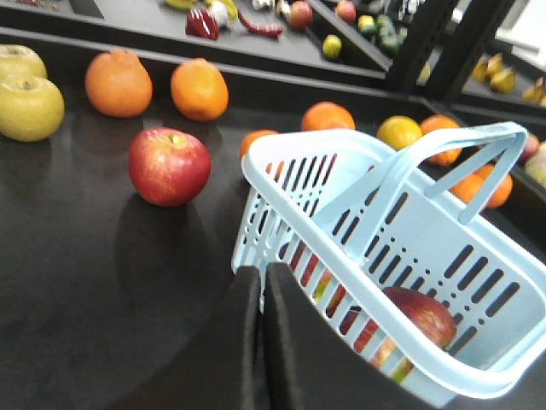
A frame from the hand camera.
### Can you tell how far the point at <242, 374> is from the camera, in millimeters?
67 mm.

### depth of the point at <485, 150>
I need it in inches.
15.1 in.

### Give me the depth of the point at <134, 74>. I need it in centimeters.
60.1 cm.

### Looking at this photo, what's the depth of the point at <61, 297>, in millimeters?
368 mm.

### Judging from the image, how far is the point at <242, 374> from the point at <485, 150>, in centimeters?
38.1 cm.

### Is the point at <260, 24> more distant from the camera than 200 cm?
Nope.

